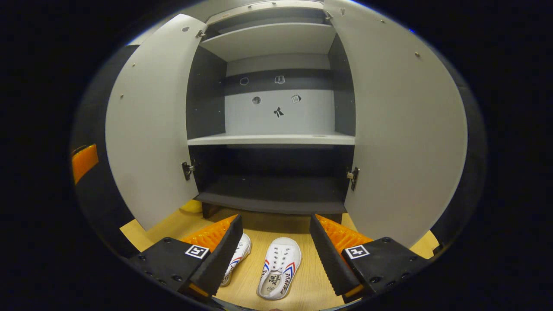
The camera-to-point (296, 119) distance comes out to 561mm.
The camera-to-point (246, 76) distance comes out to 522mm.
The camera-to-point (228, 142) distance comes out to 340mm.
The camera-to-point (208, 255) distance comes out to 60mm.
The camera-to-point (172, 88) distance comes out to 245mm.
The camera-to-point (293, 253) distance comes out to 252mm.
